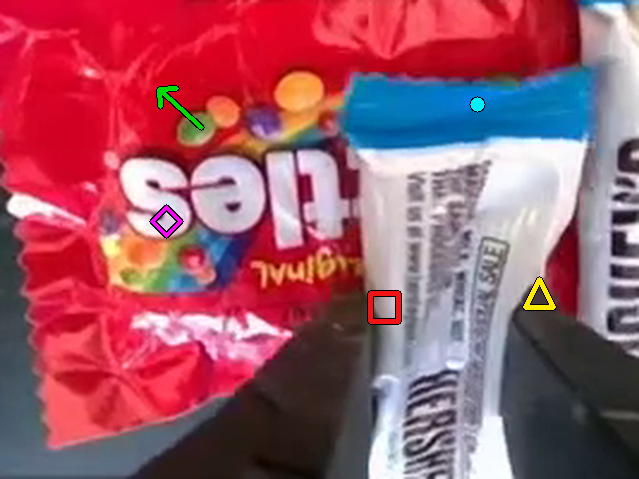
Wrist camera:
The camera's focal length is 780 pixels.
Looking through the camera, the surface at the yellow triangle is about 9.9 centimeters away.
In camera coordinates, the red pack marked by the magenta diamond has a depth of 9.8 centimeters.
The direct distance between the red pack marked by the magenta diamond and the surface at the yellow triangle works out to 4.8 centimeters.
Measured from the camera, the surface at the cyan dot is 8.7 centimeters away.
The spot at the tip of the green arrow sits 9.1 centimeters from the camera.
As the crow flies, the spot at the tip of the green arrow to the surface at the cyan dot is 3.7 centimeters.
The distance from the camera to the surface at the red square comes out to 9.4 centimeters.
